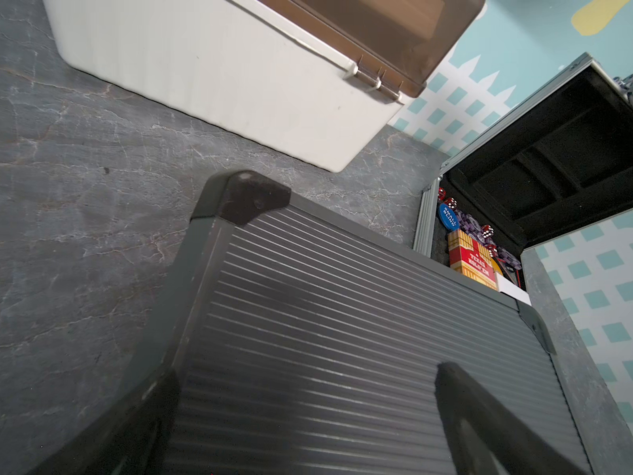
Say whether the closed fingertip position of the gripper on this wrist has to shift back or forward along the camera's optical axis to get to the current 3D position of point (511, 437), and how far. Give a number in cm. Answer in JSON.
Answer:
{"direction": "back", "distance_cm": 3.0}

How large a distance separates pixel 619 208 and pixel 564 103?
7.32 inches

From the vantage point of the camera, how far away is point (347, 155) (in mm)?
329

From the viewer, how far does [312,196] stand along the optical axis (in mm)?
325

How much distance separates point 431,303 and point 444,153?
1.663ft

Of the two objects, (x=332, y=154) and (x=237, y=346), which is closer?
(x=237, y=346)

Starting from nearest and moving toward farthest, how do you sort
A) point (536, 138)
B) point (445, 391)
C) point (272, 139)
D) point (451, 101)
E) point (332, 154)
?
point (445, 391) < point (272, 139) < point (332, 154) < point (536, 138) < point (451, 101)

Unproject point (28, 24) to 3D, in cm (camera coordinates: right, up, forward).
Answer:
(-26.8, 18.5, 22.9)

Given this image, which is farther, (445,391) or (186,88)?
(186,88)

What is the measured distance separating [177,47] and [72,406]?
24.7 cm

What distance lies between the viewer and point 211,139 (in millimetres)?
282

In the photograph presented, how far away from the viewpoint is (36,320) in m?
0.153

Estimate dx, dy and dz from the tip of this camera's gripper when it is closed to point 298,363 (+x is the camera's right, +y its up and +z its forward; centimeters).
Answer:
(-0.5, -0.9, 3.3)

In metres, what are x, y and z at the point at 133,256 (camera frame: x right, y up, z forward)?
(-0.139, -0.013, 0.195)

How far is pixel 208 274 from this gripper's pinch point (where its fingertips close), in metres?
0.062

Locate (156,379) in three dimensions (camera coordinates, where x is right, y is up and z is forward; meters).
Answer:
(-0.051, -0.042, 0.083)

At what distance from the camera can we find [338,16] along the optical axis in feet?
0.673

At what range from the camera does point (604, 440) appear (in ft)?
1.358

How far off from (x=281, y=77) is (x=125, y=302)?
0.698 ft

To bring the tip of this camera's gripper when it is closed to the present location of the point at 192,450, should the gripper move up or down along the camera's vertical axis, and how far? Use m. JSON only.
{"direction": "down", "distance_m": 0.024}

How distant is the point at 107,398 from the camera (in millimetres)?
156

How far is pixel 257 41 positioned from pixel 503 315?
30.0 cm

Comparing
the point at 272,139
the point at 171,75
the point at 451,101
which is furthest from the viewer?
the point at 451,101

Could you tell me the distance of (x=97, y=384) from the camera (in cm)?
15.6

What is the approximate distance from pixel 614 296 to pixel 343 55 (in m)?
0.703

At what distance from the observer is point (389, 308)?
0.178m

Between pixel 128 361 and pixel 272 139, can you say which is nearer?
pixel 128 361
